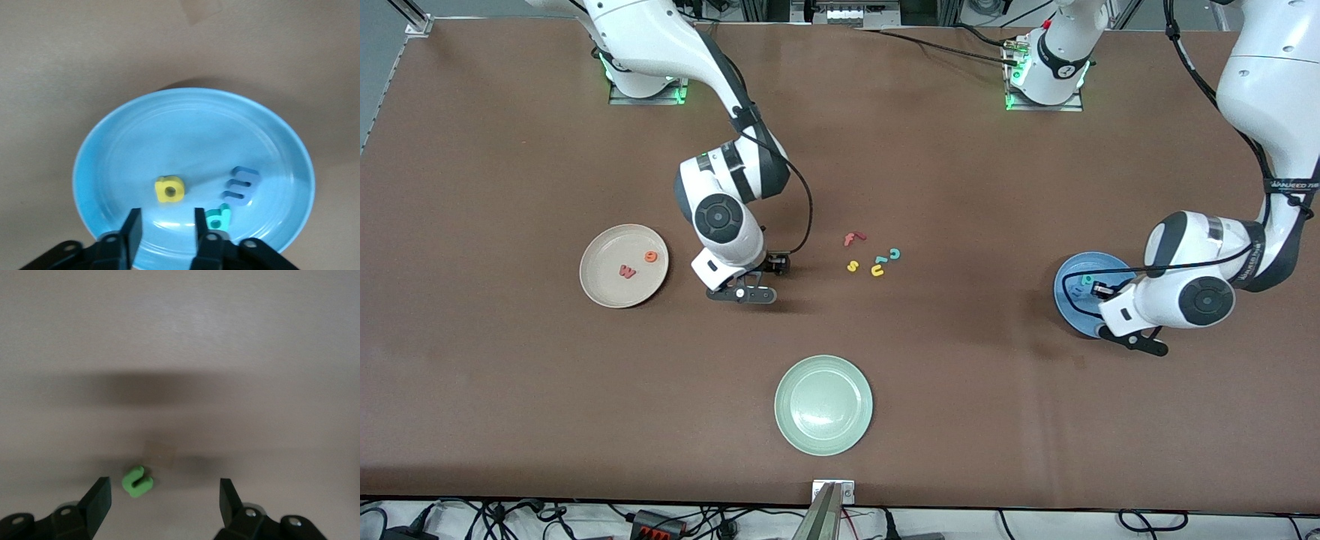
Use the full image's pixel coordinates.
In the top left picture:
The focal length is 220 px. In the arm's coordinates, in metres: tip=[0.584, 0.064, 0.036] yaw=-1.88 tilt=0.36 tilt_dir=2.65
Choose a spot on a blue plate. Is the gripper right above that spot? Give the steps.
Blue plate: at (185, 128)
Spot straight below the gripper: (172, 192)
Gap right in the image ≈ 0.013 m
Gap up in the image ≈ 0.058 m
Image right, in the arm's axes = (cos(yaw), sin(yaw)) = (cos(-1.88), sin(-1.88)) = (-0.304, -0.953)
Image up, in the arm's axes = (-sin(yaw), cos(yaw)) = (0.953, -0.304)
Move = gap right * image right + gap up * image up = 0.013 * (-0.304, -0.953) + 0.058 * (0.953, -0.304) = (0.051, -0.030) m
Goal = tip + move = (0.584, 0.064) + (0.051, -0.030) = (0.635, 0.034) m
Length of the move = sqrt(0.051^2 + (-0.030)^2) = 0.059 m
Lined up (within 0.02 m)? 0.059 >= 0.02, so no
